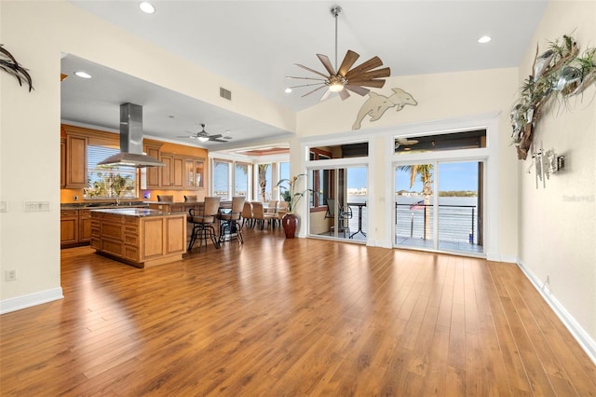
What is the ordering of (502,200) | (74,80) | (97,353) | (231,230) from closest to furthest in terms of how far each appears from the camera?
(97,353)
(74,80)
(502,200)
(231,230)

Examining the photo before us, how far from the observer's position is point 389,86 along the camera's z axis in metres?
5.93

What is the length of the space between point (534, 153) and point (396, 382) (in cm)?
381

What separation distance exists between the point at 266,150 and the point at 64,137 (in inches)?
257

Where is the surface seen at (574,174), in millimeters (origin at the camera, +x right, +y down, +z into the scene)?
(2611, -225, 2506)

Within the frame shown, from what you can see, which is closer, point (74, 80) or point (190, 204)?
point (74, 80)

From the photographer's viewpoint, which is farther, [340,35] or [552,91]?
[340,35]

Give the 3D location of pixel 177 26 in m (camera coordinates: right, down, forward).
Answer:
(-1.69, -2.41, 3.72)

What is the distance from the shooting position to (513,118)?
4.14 meters

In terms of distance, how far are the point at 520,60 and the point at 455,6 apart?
7.04ft

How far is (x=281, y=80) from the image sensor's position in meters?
5.54

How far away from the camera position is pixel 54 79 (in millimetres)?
3061

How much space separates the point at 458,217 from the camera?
5797 mm

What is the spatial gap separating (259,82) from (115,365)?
5.20m

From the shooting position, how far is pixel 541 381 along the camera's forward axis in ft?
5.80

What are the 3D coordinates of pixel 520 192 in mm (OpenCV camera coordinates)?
(3906, -106, 4660)

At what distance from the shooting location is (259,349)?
6.93 feet

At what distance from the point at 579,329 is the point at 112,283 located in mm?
5175

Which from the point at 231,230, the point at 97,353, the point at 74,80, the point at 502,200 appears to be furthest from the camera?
the point at 231,230

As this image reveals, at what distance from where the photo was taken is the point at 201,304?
2.98 metres

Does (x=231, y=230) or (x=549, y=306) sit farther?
(x=231, y=230)

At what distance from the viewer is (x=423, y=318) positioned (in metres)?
2.67

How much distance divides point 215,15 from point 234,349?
13.1ft
